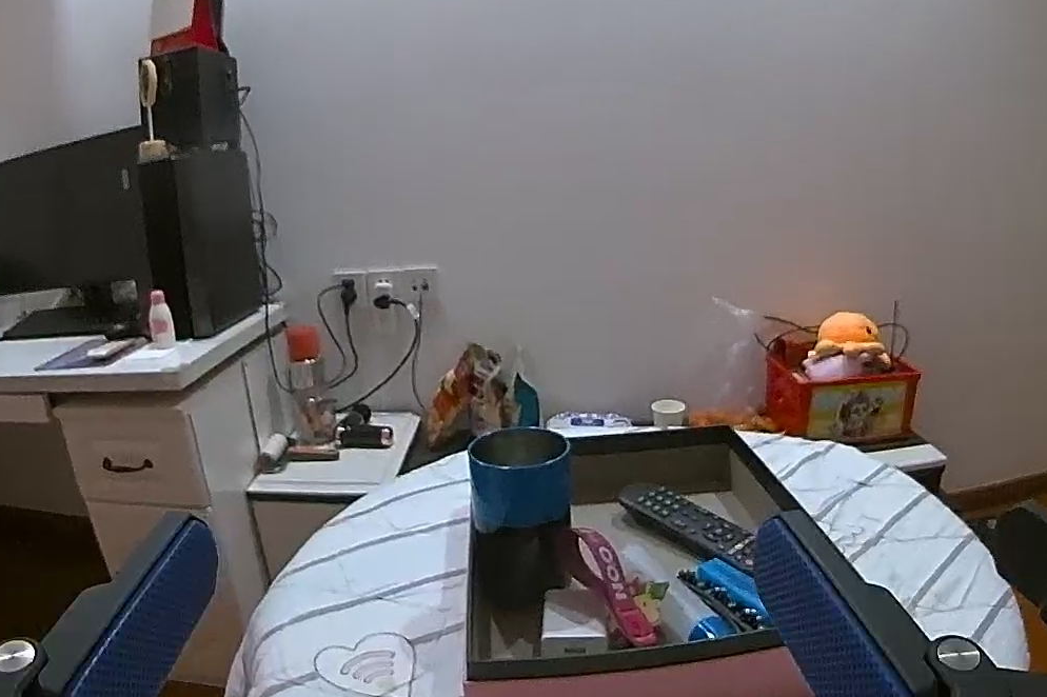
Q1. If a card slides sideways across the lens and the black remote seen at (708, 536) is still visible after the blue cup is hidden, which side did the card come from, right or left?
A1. left

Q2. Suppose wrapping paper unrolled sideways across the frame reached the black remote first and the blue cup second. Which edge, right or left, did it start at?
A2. right

